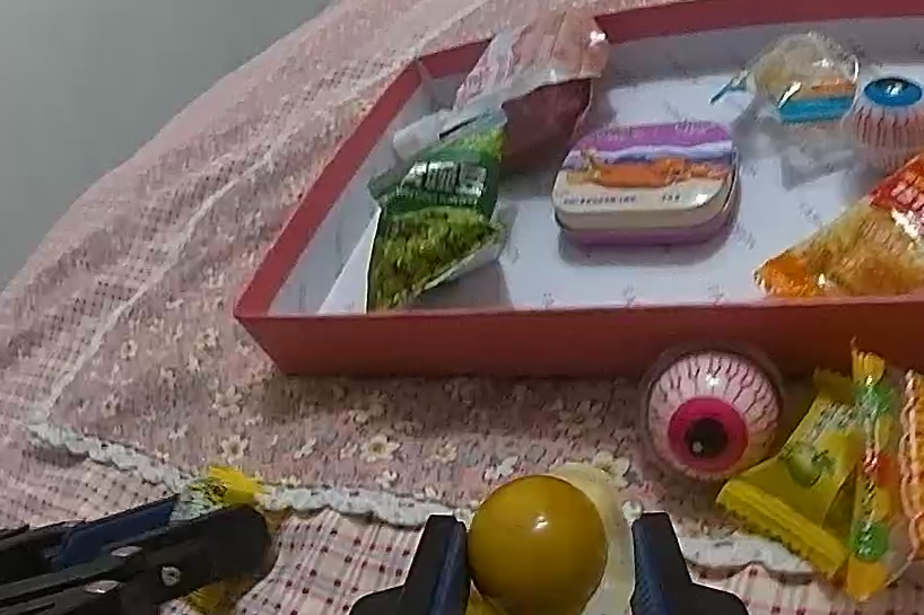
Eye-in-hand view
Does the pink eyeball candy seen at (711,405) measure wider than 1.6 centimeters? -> Yep
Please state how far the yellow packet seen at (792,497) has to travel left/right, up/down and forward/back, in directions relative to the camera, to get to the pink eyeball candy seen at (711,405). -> Left 1.7 centimeters, up 1.9 centimeters, forward 0.7 centimeters
